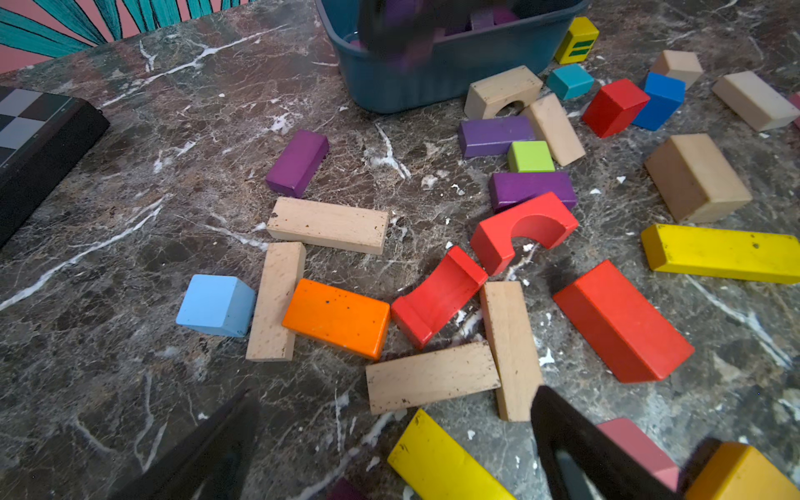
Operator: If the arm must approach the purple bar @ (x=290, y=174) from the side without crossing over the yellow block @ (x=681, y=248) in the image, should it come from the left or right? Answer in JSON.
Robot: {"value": "left"}
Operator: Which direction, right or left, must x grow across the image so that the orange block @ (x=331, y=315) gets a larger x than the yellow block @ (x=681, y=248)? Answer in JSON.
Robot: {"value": "left"}
